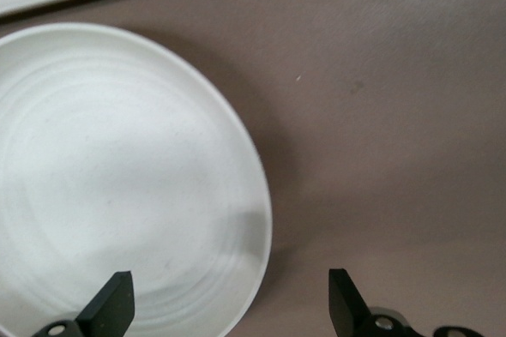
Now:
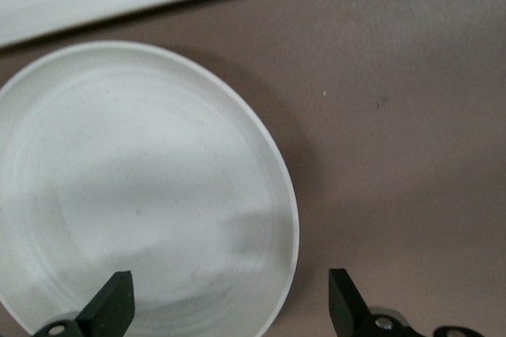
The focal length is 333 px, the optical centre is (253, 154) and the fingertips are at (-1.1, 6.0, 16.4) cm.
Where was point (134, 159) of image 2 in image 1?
[103, 147]
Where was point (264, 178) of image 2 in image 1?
[237, 166]
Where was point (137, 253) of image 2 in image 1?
[110, 244]
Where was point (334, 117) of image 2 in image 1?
[309, 103]
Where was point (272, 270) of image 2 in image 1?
[246, 260]
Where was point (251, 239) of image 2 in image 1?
[225, 228]
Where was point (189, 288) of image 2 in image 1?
[164, 278]
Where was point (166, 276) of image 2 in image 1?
[140, 267]
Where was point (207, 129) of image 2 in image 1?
[178, 115]
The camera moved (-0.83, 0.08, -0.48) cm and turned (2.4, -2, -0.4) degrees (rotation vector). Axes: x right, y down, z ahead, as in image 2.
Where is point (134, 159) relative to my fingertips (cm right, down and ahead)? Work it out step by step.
In image 1: (103, 147)
Lens distortion: small
Without the rotation = (103, 147) rotated by (-2.4, 2, 0.4) degrees = (117, 160)
Shift in x = 117 - 134 = -17 px
Pixels from centre = 117 - 253 = -136 px
Depth = (focal length * move right - pixels from centre * move ahead) / shift = (333 * (-0.83) - (-136) * (-0.48)) / (-17) = (-276.39 - 65.28) / (-17) = -341.67 / (-17) = 20.1 cm
Right of the camera = (x - centre x) * depth / focal length = (134 - 253) * 20.1 / 333 = -7.2 cm
Down from the camera = (y - centre y) * depth / focal length = (159 - 154) * 20.1 / 333 = 0.3 cm
Offset = (right, down, depth) - fingertips = (-7.2, 0.3, 20.1) - (-1.1, 6.0, 16.4) = (-6.1, -5.7, 3.7) cm
Would the fingertips close on that exact spot? no
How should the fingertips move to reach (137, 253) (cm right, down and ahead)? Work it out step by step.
In image 1: (110, 244)
Lens distortion: small
Without the rotation = (110, 244) rotated by (-2.4, 2, 0.4) degrees = (121, 257)
Shift in x = 121 - 137 = -16 px
Pixels from centre = 121 - 253 = -132 px
Depth = (focal length * move right - pixels from centre * move ahead) / shift = (333 * (-0.83) - (-132) * (-0.48)) / (-16) = (-276.39 - 63.36) / (-16) = -339.75 / (-16) = 21.2 cm
Right of the camera = (x - centre x) * depth / focal length = (137 - 253) * 21.2 / 333 = -7.4 cm
Down from the camera = (y - centre y) * depth / focal length = (253 - 154) * 21.2 / 333 = 6.3 cm
Offset = (right, down, depth) - fingertips = (-7.4, 6.3, 21.2) - (-1.1, 6.0, 16.4) = (-6.3, 0.3, 4.8) cm
Would the fingertips close on that exact spot? no
